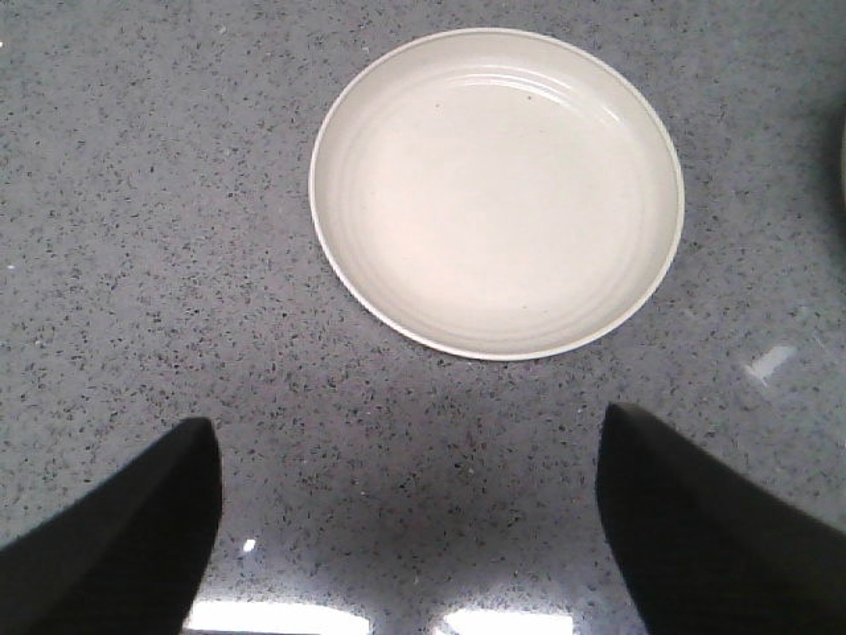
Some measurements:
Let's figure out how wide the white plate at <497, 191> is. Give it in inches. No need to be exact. ~8 in
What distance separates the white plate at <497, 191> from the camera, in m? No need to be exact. ~0.36 m
